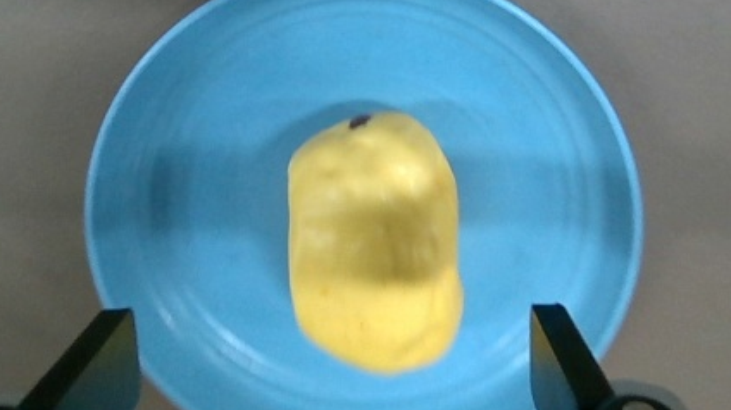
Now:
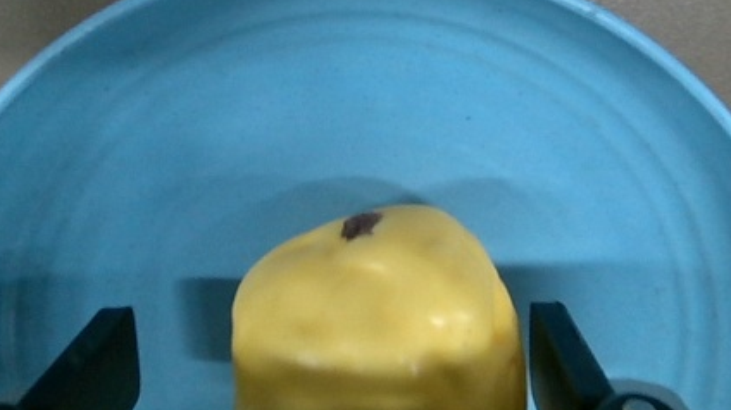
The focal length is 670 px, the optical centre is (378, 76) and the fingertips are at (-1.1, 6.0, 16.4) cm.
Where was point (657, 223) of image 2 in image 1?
[547, 127]
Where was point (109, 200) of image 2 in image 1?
[207, 116]
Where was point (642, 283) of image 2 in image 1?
[540, 165]
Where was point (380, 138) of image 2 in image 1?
[374, 75]
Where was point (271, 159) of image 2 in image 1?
[307, 88]
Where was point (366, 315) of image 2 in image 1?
[362, 166]
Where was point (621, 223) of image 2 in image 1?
[526, 127]
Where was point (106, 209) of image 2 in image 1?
[205, 121]
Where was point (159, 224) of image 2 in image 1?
[238, 131]
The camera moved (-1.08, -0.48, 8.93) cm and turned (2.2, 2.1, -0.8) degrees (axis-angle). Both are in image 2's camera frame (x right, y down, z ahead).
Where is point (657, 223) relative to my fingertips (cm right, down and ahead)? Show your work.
Same point in image 1: (547, 127)
Lens distortion: small
Without the rotation = (547, 127) rotated by (-2.2, -2.1, 0.8) degrees = (521, 155)
Shift in x = 521 - 657 = -136 px
Pixels from centre = 521 - 378 = 143 px
Depth = (focal length * move right - pixels from centre * move ahead) / shift = (670 * (-1.08) - 143 * 8.93) / (-136) = (-723.6 - 1276.99) / (-136) = -2000.59 / (-136) = 14.7 cm
Right of the camera = (x - centre x) * depth / focal length = (657 - 378) * 14.7 / 670 = 6.1 cm
Down from the camera = (y - centre y) * depth / focal length = (223 - 76) * 14.7 / 670 = 3.2 cm
Offset = (right, down, depth) - fingertips = (6.1, 3.2, 14.7) - (-1.1, 6.0, 16.4) = (7.2, -2.8, -1.7) cm
Is that point where the fingertips would close? no
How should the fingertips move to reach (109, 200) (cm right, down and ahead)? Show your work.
Same point in image 1: (207, 116)
Lens distortion: small
Without the rotation = (207, 116) rotated by (-2.2, -2.1, 0.8) degrees = (179, 140)
Shift in x = 179 - 109 = 70 px
Pixels from centre = 179 - 378 = -199 px
Depth = (focal length * move right - pixels from centre * move ahead) / shift = (670 * (-1.08) - (-199) * 8.93) / 70 = (-723.6 - (-1777.07)) / 70 = 1053.47 / 70 = 15.0 cm
Right of the camera = (x - centre x) * depth / focal length = (109 - 378) * 15.0 / 670 = -6.0 cm
Down from the camera = (y - centre y) * depth / focal length = (200 - 76) * 15.0 / 670 = 2.8 cm
Offset = (right, down, depth) - fingertips = (-6.0, 2.8, 15.0) - (-1.1, 6.0, 16.4) = (-4.9, -3.2, -1.4) cm
Is that point where the fingertips would close? no
